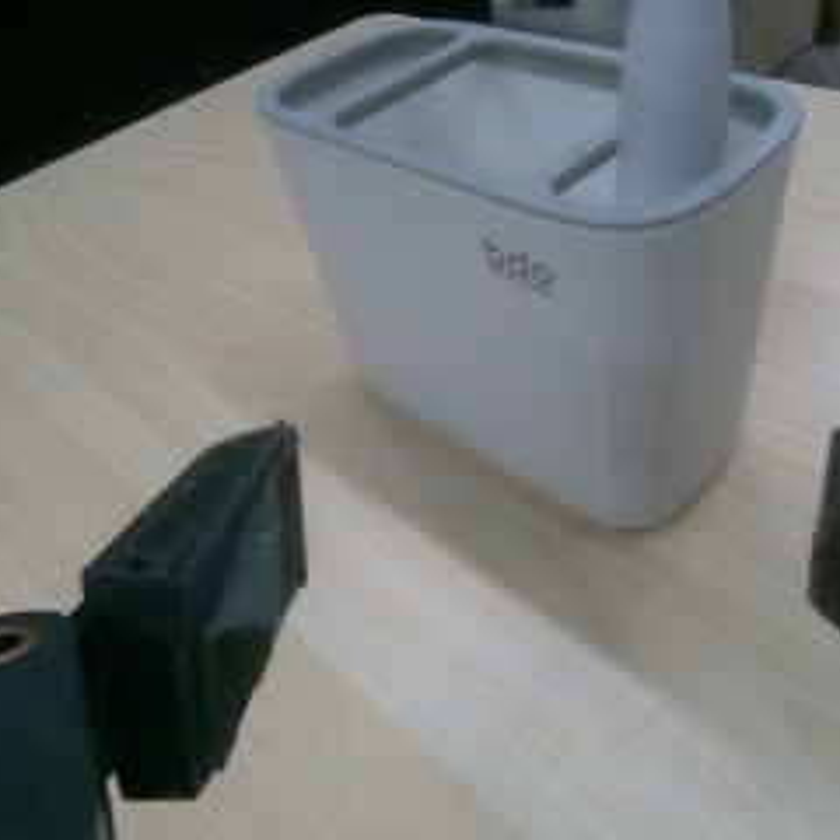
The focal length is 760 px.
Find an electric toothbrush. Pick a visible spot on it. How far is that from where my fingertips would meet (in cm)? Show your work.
Where the fingertips would meet: pixel (548, 464), depth ≈ 11.2 cm
Electric toothbrush: pixel (677, 43), depth ≈ 15.1 cm
Forward = object depth - fingertip depth = 15.1 - 11.2 = 3.9 cm
Right of the fingertips ≈ 2.9 cm
Down from the fingertips ≈ -8.1 cm
Distance = √(forward² + right² + down²) = √(3.9² + 2.9² + (-8.1)²) = 9.4 cm
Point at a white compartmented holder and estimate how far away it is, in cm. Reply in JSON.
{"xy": [547, 309], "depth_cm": 17.9}
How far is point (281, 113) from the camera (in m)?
0.211
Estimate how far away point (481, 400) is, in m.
0.233
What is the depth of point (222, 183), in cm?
42.8
